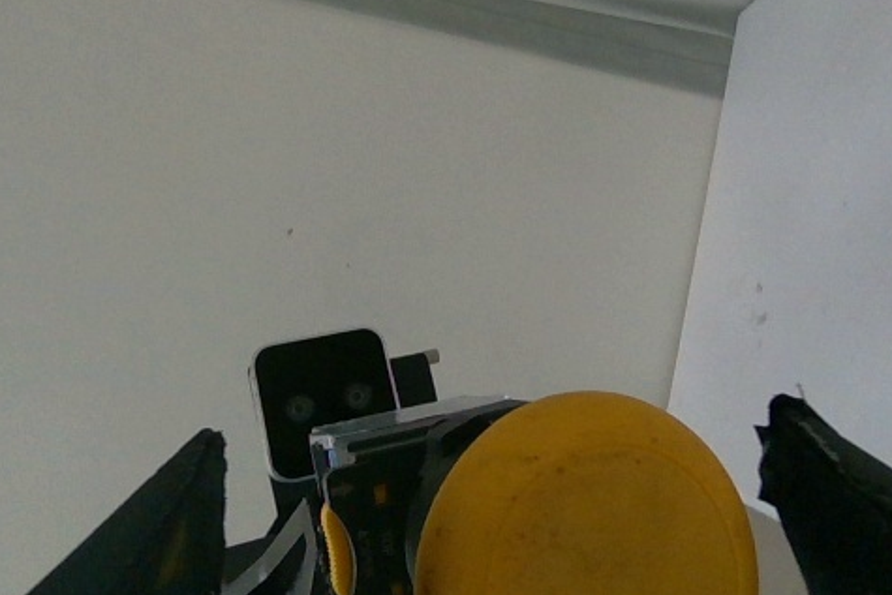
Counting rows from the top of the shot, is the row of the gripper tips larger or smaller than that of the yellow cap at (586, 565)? smaller
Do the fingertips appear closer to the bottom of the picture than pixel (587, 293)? yes
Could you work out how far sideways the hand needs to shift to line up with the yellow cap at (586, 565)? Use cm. right by 1.0 cm
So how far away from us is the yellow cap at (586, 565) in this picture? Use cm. about 7.2 cm
